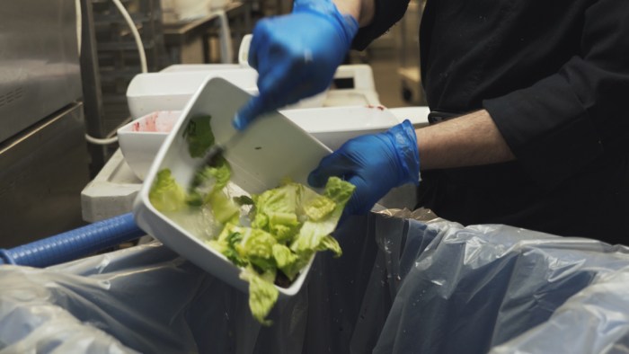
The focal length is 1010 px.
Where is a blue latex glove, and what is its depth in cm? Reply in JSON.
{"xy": [372, 165], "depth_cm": 121.1}
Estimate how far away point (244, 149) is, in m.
1.185
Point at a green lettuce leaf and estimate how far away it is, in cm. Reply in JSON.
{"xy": [260, 295], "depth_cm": 100.6}
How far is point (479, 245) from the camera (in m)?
1.153
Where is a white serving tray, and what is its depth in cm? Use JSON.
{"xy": [248, 171], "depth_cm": 120.9}
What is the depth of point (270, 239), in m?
1.062
